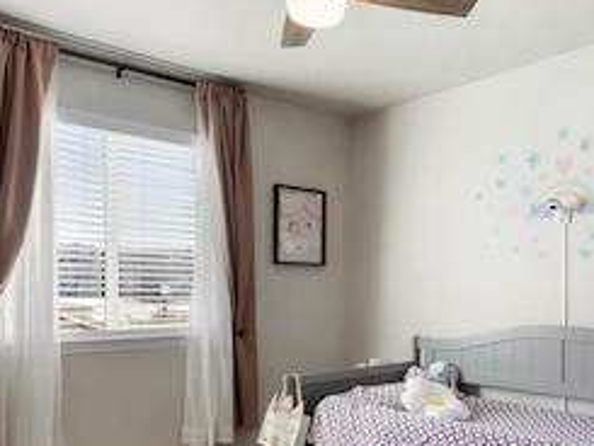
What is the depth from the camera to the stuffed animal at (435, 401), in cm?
316.2
